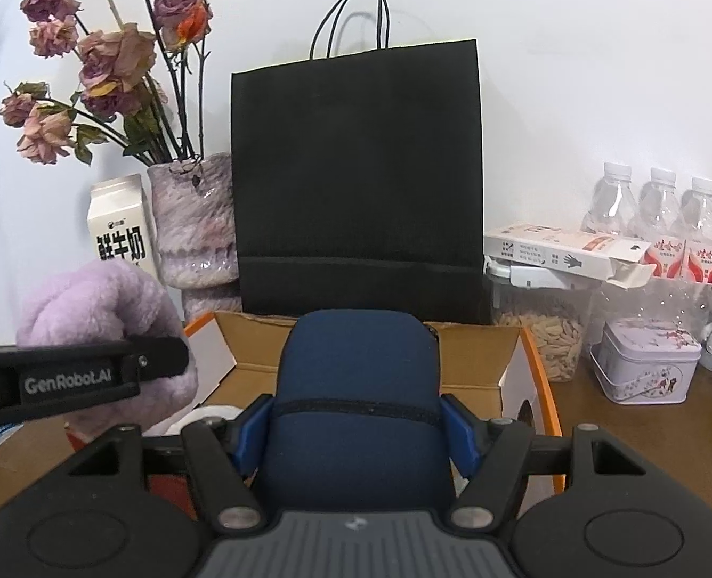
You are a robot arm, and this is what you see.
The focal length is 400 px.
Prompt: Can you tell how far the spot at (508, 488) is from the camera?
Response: Maybe 6.2 cm.

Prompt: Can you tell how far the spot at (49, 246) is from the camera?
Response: Maybe 67.2 cm.

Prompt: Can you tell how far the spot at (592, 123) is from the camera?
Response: Maybe 35.5 cm.

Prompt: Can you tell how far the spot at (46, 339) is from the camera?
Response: Maybe 11.7 cm.

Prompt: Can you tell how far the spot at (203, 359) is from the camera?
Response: Maybe 38.0 cm.

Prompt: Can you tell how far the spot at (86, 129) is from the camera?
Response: Maybe 35.0 cm.

